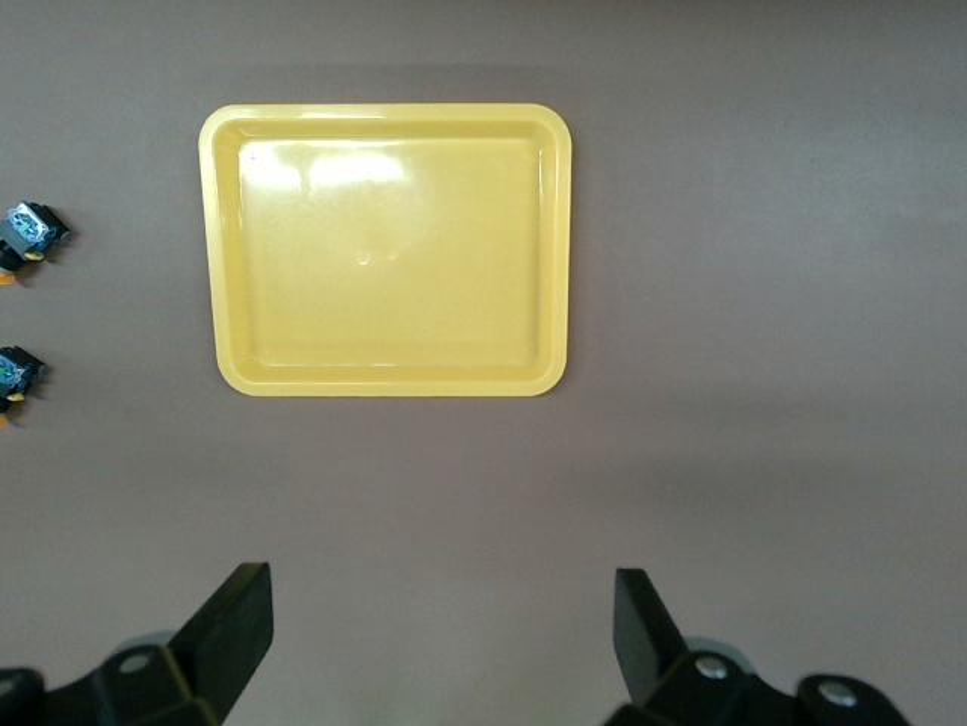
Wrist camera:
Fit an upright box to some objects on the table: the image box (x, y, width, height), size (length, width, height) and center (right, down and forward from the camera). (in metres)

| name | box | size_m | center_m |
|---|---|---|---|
| yellow plastic tray | [199, 104, 372, 292] | [0.335, 0.266, 0.024] | [-0.090, -0.102, 0.557] |

